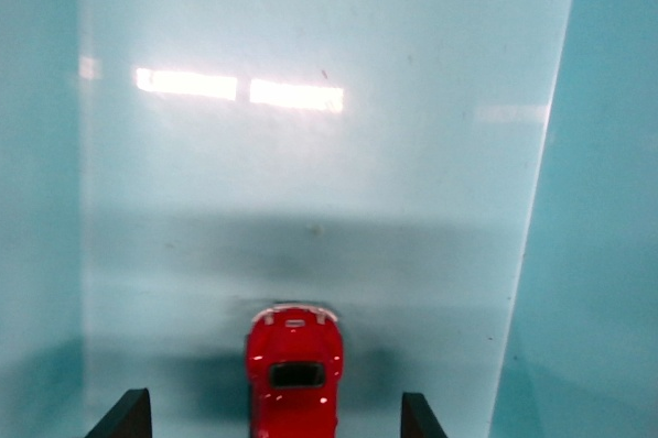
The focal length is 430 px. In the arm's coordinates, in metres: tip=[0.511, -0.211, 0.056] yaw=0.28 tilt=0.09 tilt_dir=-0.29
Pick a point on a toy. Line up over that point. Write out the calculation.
Toy: at (271, 424)
Spot straight below the gripper: (278, 380)
Error right in the picture ≈ -0.004 m
Error up in the picture ≈ -0.023 m
Picture right, in the arm's axes = (cos(yaw), sin(yaw)) = (cos(0.28), sin(0.28)) = (0.961, 0.276)
Picture up, in the arm's axes = (-sin(yaw), cos(yaw)) = (-0.276, 0.961)
Move = error right × picture right + error up × picture up = -0.004 × (0.961, 0.276) + (-0.023) × (-0.276, 0.961) = (0.003, -0.023) m
Target = tip + move = (0.511, -0.211) + (0.003, -0.023) = (0.514, -0.234) m
Distance to move = √(0.003² + (-0.023)²) = 0.023 m
Already lined up (within 0.02 m)? 0.023 ≥ 0.02, so no
